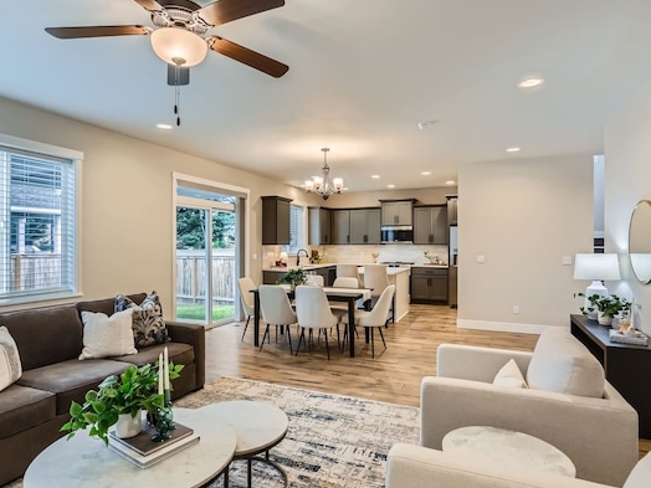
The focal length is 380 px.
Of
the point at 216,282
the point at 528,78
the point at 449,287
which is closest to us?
the point at 528,78

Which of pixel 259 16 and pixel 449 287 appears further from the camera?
pixel 449 287

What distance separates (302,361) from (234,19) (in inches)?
144

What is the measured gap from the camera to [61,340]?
3073 millimetres

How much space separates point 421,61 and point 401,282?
4.92m

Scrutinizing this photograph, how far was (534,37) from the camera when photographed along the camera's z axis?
8.09ft

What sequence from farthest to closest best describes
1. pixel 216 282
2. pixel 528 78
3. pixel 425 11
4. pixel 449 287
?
pixel 449 287, pixel 216 282, pixel 528 78, pixel 425 11

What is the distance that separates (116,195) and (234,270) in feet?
9.24

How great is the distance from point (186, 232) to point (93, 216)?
2098 mm

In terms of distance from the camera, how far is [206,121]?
158 inches

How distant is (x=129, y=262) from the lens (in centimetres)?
450

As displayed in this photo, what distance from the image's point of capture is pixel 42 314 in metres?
3.06

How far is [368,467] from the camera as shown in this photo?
7.73 feet

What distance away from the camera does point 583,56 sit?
8.98ft

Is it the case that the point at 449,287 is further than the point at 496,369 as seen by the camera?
Yes

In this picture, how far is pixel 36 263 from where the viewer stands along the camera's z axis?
3606mm

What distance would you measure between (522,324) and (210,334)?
4.88 metres

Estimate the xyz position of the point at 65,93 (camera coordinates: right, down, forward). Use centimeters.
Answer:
(-223, -128, 323)

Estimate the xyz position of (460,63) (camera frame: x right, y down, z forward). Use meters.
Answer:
(0.97, -1.30, 2.81)

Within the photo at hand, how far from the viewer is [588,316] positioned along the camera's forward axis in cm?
400

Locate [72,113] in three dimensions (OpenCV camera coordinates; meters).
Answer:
(-2.49, -1.28, 3.71)

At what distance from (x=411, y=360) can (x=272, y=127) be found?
315 centimetres

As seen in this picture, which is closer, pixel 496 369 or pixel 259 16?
pixel 259 16
